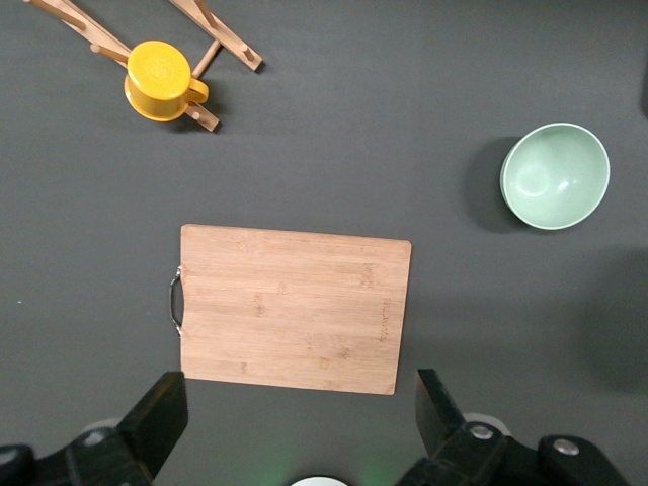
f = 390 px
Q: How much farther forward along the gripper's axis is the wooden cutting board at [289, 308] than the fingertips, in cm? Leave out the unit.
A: 41.2
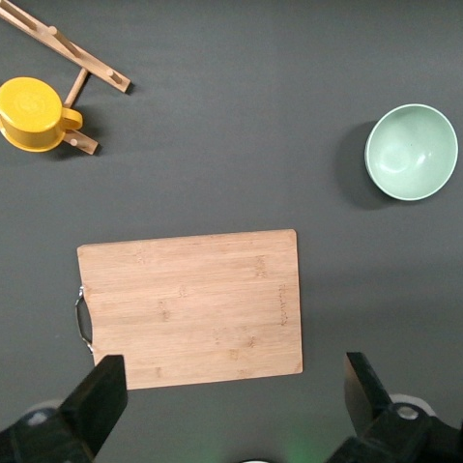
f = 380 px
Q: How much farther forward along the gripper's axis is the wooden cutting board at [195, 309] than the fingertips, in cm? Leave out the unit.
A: 41.5
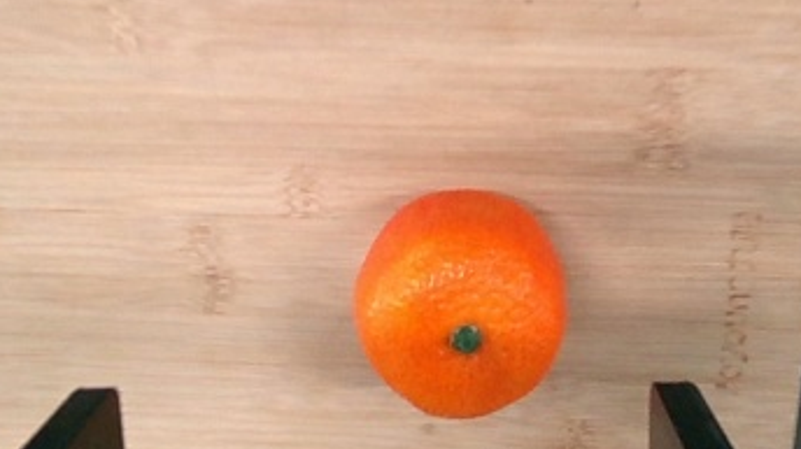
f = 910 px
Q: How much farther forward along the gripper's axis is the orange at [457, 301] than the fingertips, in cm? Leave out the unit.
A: 9.9
